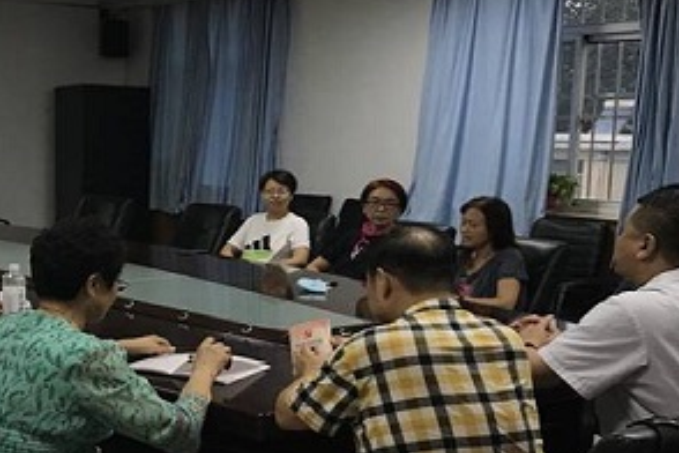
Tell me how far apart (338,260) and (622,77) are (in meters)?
1.88

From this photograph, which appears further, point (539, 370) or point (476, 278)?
point (476, 278)

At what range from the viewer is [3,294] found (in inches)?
121

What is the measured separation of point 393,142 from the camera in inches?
279

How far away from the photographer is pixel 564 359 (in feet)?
7.52

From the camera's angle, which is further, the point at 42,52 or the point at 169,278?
the point at 42,52

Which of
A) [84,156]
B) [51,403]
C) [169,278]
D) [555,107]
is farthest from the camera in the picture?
[84,156]

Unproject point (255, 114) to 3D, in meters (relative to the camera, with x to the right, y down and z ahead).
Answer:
(-0.60, -0.79, 7.89)

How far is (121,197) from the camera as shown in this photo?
860 cm

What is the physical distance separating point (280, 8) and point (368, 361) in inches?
240

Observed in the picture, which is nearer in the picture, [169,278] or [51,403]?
[51,403]

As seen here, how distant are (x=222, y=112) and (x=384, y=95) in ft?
4.93

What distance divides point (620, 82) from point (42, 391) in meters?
4.90

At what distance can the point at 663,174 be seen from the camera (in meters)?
5.60

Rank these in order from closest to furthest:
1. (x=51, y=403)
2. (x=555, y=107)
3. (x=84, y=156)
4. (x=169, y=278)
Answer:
(x=51, y=403), (x=169, y=278), (x=555, y=107), (x=84, y=156)

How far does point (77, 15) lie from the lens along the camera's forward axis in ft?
29.5

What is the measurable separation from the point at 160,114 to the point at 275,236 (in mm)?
3653

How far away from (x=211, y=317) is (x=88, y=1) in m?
6.16

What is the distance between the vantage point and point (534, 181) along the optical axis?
6.23 metres

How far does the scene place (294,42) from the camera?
774 cm

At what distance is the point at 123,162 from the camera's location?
8.70 m

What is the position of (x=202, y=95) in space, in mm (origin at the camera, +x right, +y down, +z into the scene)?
(-1029, -976, 8308)

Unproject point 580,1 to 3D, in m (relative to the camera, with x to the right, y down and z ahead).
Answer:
(1.29, -1.22, 6.29)
